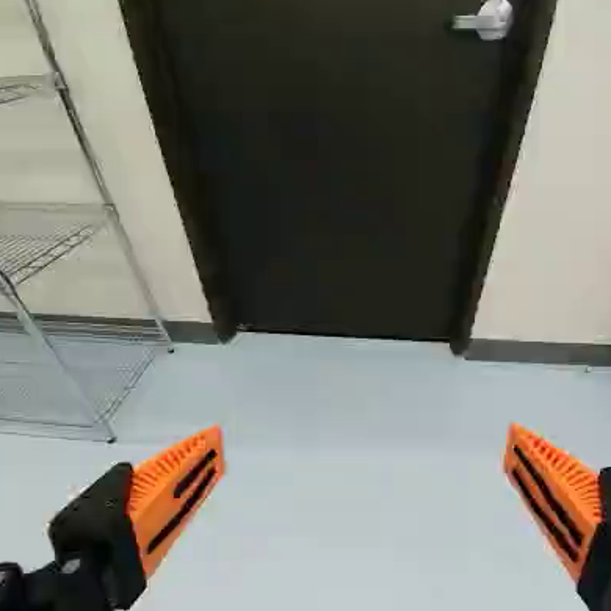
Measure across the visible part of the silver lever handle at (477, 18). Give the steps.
Real size ~ 13.7 cm
Edges: (453, 18), (513, 18)
Apparent size = 513 - 453 = 60 px
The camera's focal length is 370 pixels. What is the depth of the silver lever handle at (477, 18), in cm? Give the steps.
Depth = focal length * real size / apparent size = 370 * 13.7 / 60 = 84.5 cm
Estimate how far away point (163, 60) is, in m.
0.934
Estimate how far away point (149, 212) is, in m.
1.165
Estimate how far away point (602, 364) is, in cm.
133.6
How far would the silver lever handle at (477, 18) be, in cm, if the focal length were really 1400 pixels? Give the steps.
Depth = focal length * real size / apparent size = 1400 * 13.7 / 60 = 319.7 cm
